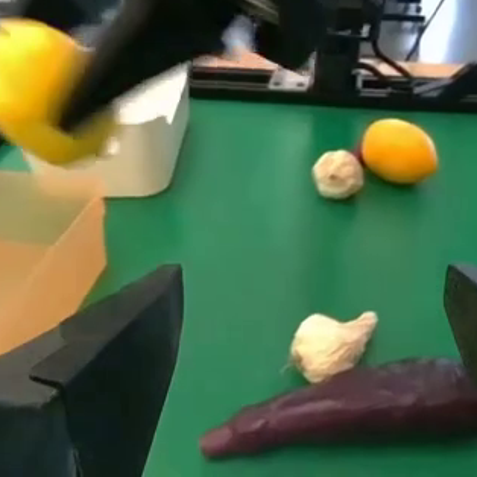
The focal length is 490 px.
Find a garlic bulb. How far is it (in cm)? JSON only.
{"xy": [328, 347], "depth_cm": 28.2}
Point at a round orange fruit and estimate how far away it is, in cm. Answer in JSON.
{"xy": [398, 152], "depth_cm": 45.3}
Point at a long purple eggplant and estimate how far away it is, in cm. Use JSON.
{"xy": [406, 400], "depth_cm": 25.0}
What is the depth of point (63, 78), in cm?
19.7
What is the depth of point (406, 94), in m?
0.610
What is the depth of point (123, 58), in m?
0.196
